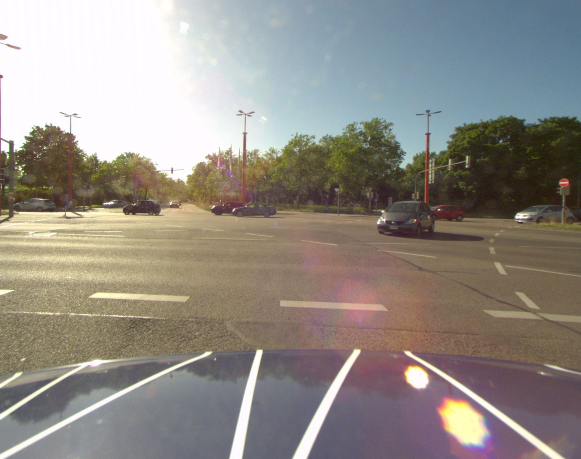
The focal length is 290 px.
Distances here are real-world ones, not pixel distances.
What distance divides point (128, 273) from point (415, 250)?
9.50 metres

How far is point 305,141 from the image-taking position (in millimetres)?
51473

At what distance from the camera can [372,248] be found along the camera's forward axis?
11197 millimetres

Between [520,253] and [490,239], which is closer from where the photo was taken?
[520,253]

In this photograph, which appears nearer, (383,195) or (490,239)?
(490,239)

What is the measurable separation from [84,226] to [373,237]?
15.3m

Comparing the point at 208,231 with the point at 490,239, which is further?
the point at 490,239

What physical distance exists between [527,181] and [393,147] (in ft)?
61.5

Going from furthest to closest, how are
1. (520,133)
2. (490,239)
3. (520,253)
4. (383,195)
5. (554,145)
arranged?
(383,195)
(520,133)
(554,145)
(490,239)
(520,253)

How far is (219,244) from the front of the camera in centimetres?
1041

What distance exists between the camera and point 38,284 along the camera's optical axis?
527 cm

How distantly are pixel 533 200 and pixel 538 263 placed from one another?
4047 centimetres

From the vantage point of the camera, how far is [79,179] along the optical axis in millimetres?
46030

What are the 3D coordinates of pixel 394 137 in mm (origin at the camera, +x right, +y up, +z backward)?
(20197, 18350, -58456)

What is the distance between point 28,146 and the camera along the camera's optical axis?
4299 cm

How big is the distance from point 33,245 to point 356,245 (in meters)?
11.7

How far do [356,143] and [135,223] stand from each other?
1811 inches

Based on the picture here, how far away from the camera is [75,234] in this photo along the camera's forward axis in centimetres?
1178

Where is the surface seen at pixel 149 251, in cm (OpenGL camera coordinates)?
(-450, -70, -874)

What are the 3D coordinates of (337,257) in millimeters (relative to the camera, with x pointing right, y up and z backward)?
(1394, -845, -9294)

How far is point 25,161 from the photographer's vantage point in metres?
42.3

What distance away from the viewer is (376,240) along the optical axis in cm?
1350

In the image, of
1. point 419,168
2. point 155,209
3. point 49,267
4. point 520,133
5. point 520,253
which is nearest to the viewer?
point 49,267
